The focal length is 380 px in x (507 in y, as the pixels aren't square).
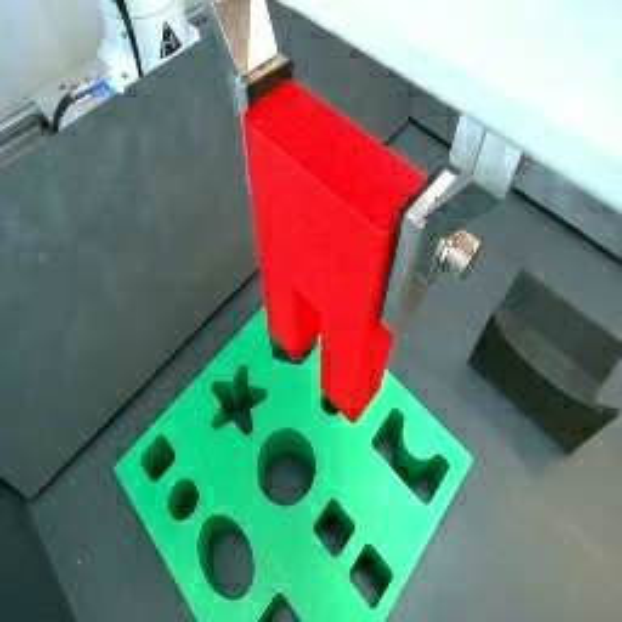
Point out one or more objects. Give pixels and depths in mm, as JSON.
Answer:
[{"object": "green board", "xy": [166, 445], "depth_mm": 364}]

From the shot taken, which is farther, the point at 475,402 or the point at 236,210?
the point at 236,210

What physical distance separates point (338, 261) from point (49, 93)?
0.76 metres

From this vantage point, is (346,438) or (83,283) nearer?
(346,438)

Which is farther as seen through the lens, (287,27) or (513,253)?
(513,253)

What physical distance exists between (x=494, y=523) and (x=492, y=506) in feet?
0.04

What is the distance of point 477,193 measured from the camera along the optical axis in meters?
0.10

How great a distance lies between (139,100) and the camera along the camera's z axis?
394 mm

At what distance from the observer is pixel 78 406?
39.0cm

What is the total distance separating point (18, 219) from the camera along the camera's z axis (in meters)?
0.34

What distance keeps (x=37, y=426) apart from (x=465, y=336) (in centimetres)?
46.3

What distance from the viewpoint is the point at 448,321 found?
46.0 cm

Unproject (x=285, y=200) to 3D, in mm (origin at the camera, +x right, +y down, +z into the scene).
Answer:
(-7, -32, 142)

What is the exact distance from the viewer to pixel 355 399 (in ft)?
0.59

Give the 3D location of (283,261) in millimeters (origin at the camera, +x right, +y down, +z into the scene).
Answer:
(-9, -17, 165)

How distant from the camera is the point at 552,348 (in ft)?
1.41

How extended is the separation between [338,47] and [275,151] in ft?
1.54

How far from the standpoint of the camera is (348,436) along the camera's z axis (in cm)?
34.9
